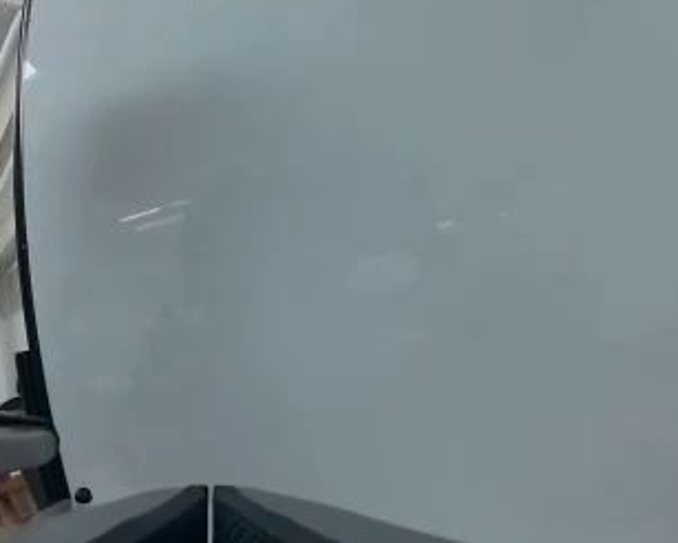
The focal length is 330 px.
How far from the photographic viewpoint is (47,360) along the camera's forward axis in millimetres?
239

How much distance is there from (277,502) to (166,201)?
0.215m

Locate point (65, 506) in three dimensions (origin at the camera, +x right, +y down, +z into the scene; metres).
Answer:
(-0.272, 0.249, 0.213)

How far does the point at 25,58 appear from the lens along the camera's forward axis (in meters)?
0.277

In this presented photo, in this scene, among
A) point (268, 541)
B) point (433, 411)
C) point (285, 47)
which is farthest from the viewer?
point (285, 47)

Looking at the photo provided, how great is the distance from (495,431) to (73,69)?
470 millimetres

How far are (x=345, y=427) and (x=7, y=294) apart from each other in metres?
3.103

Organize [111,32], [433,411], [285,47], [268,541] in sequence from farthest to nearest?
[111,32]
[285,47]
[433,411]
[268,541]

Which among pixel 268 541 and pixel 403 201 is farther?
pixel 403 201

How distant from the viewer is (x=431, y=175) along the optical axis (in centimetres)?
19.4

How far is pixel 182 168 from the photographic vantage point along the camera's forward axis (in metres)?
0.221

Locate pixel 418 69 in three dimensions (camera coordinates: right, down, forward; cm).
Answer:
(5.3, -11.9, 19.9)

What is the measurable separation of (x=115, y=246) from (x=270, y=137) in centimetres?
14.9

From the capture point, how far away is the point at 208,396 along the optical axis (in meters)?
0.206

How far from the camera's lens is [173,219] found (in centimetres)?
22.0

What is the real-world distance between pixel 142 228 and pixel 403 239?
185mm

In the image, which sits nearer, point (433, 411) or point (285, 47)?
point (433, 411)

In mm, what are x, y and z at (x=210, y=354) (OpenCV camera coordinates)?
(-84, 55, 208)

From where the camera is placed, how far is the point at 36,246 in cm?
24.9

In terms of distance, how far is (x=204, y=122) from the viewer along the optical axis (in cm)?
22.1

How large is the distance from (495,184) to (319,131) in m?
0.104

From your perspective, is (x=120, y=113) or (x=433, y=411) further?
(x=120, y=113)

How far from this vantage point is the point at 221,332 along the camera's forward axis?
0.208 metres
